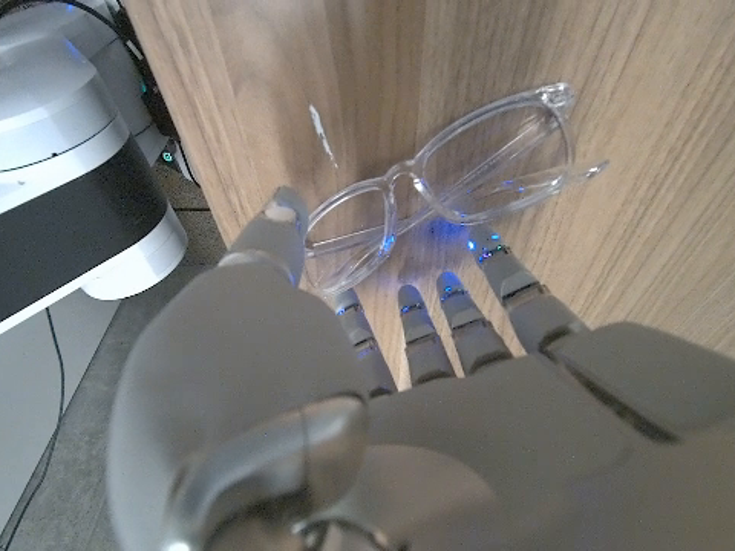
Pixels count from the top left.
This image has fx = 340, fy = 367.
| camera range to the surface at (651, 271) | 9 in |
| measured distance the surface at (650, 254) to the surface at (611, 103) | 4 in |
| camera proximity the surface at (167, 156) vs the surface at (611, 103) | The surface at (611, 103) |
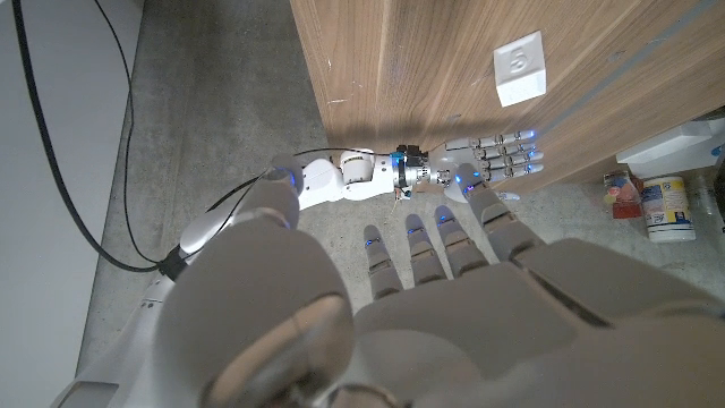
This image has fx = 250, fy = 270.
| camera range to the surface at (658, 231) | 35 in |
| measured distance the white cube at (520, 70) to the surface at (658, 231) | 41 in |
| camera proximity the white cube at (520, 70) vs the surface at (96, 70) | The white cube at (520, 70) |
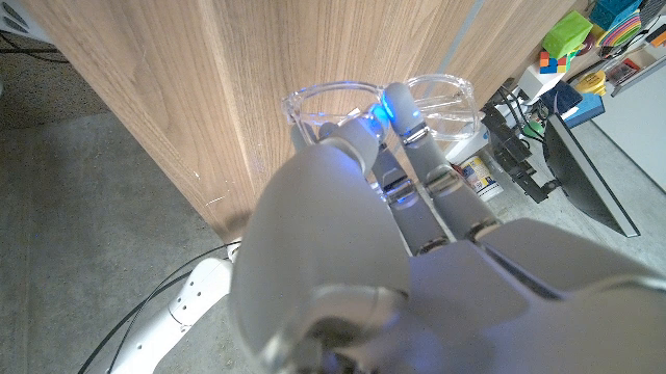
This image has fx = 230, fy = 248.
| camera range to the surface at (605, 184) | 25 in |
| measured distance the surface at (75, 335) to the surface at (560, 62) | 62 in |
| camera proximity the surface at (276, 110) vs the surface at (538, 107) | The surface at (276, 110) |
